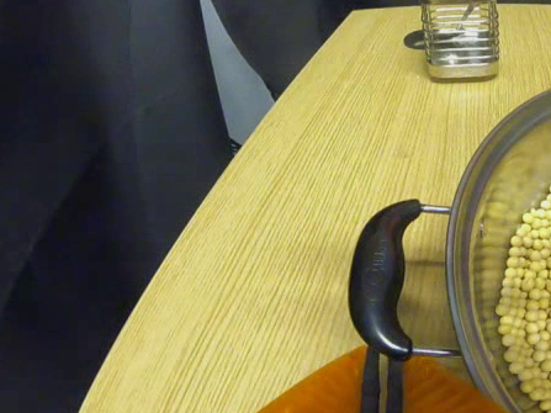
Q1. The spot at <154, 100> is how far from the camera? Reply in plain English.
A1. 24.4 inches or so.

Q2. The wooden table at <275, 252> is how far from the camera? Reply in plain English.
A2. 9.2 inches or so.

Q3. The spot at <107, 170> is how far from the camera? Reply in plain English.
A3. 23.9 inches or so.

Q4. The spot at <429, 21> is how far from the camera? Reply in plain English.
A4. 11.4 inches or so.

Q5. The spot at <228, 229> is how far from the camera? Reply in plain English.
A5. 10.2 inches or so.

